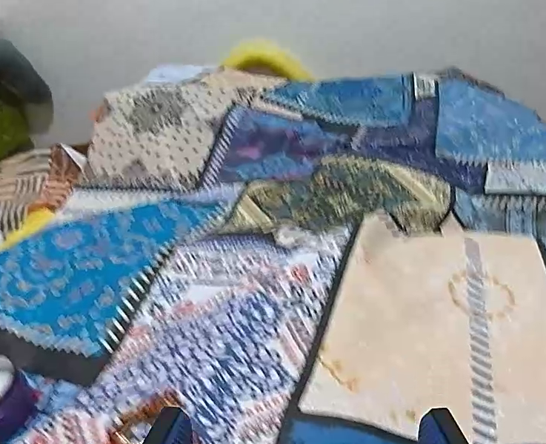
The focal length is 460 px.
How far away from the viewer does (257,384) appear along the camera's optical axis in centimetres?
23.7

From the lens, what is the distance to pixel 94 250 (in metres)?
0.430

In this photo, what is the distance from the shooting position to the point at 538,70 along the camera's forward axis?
1.288m

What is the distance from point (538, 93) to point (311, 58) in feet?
2.536

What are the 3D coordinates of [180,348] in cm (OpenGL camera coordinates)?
(-5.5, -7.3, -25.8)

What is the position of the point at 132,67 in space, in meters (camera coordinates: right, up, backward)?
(-0.511, 0.583, -1.568)

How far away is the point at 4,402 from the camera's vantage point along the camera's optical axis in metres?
0.251

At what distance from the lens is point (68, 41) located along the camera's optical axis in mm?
1537

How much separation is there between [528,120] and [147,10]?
4.222 ft

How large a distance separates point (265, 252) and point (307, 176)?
0.576ft

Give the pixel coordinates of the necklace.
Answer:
[138,417]

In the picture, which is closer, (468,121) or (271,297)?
(271,297)

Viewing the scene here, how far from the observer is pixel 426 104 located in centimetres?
74.4

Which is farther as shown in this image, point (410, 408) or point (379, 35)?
point (379, 35)

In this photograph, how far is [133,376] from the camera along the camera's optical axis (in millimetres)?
242

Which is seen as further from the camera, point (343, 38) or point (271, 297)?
point (343, 38)

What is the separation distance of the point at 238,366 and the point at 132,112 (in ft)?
1.872

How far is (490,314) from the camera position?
292mm
